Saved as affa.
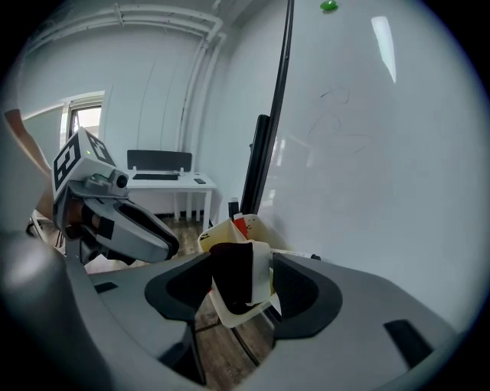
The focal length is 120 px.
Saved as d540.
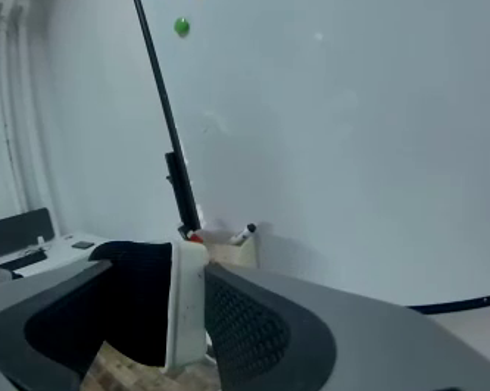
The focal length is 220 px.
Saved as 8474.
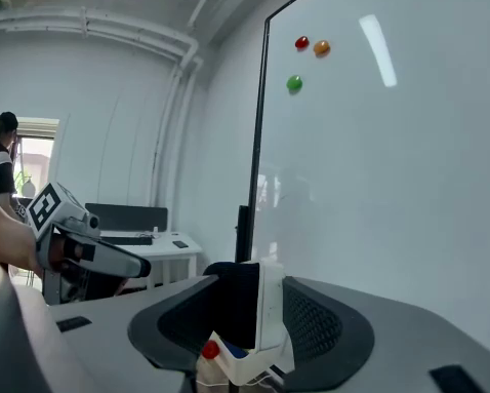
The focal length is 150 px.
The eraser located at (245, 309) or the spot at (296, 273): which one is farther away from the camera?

spot at (296, 273)

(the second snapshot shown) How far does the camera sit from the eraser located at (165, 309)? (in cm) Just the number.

10.5

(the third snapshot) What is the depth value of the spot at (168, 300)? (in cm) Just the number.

6.4

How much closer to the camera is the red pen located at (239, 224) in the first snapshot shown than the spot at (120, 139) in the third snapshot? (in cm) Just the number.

115.8

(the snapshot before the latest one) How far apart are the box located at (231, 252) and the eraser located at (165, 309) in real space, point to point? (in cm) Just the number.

24.6

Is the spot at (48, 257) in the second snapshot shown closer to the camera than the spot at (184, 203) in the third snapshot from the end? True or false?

true

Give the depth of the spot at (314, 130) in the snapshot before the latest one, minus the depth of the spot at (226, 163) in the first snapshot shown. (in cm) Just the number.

-80.6

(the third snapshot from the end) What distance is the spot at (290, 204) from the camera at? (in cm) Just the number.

14.0

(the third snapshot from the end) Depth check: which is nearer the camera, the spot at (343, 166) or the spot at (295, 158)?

spot at (343, 166)

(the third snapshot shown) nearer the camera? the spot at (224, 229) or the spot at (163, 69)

spot at (224, 229)

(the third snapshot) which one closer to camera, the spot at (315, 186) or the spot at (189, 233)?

spot at (315, 186)

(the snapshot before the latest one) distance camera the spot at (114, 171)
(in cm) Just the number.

109.2

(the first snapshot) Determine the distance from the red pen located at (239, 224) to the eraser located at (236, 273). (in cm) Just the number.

7.7

